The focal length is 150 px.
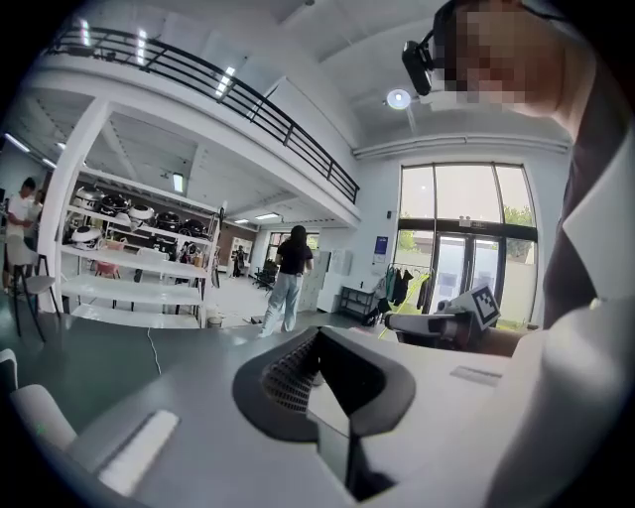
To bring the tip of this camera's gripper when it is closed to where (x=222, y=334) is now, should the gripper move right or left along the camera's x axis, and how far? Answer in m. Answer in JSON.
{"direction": "left", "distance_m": 1.228}

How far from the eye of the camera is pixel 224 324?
7.615ft

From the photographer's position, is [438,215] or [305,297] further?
[305,297]

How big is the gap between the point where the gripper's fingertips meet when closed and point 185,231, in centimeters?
211.6

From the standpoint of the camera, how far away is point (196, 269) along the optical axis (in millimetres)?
1785

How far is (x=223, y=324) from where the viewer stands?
2.297 metres

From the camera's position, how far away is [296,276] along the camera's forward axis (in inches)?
77.19

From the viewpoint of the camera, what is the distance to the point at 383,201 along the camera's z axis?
3756mm

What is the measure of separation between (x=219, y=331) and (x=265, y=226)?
4.865 metres

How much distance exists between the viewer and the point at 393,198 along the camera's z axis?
3588 mm

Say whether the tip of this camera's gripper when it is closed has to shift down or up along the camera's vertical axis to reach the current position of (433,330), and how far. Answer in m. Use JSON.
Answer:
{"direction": "down", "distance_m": 0.057}

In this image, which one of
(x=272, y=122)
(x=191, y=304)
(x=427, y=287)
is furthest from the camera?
(x=427, y=287)

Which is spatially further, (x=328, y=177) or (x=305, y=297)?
(x=305, y=297)

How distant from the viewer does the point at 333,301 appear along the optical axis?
11.880ft

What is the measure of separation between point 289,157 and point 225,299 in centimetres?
373.0

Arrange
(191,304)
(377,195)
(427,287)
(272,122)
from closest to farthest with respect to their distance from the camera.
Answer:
(191,304)
(272,122)
(427,287)
(377,195)

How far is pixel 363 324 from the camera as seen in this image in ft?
10.228

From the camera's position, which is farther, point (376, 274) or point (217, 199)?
point (217, 199)

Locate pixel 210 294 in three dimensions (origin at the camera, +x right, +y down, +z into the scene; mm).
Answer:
(-2936, 1121, 3618)

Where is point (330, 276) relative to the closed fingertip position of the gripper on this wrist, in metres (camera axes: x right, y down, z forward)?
(0.377, 0.521, 3.714)

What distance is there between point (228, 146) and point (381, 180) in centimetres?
392.5

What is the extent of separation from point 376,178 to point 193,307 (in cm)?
548.9

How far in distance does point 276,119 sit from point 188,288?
319.6cm

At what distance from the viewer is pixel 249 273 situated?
6032mm

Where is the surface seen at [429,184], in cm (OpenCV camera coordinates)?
(302.5, -188.0, 323.5)

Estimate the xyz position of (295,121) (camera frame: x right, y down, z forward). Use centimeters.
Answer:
(-43.7, -279.4, 252.7)

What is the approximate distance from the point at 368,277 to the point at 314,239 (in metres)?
2.595
